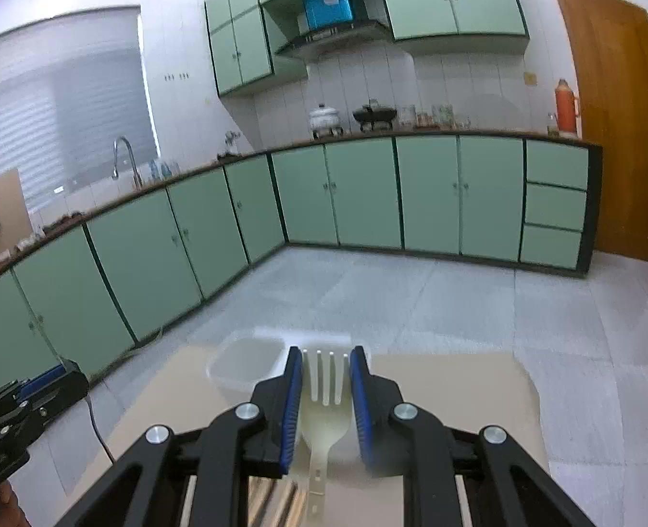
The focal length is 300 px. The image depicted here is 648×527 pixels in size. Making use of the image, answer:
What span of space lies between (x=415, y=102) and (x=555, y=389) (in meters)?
1.928

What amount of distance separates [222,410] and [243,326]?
1116 millimetres

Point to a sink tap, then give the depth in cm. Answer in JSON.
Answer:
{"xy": [136, 173], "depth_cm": 156.0}

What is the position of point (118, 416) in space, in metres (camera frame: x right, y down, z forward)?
(-0.888, 0.634, 0.906)

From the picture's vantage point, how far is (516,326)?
1057 mm

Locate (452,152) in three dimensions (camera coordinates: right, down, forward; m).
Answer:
(0.679, -0.599, 1.391)

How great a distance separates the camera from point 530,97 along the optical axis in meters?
1.355

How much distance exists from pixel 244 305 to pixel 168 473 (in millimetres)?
1620

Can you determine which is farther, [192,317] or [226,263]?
[226,263]

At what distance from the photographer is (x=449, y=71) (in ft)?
5.182

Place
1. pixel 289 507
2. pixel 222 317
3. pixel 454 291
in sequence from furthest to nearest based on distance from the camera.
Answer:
pixel 222 317
pixel 454 291
pixel 289 507

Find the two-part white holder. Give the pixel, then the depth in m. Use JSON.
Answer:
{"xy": [248, 368], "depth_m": 0.289}

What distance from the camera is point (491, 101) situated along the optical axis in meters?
1.528

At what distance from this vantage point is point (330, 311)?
4.695ft

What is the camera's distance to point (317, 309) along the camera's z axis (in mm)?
1459

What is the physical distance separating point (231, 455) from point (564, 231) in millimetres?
1759

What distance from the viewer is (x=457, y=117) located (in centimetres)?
167.0

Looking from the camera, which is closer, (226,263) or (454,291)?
(454,291)

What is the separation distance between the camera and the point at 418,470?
0.054 m
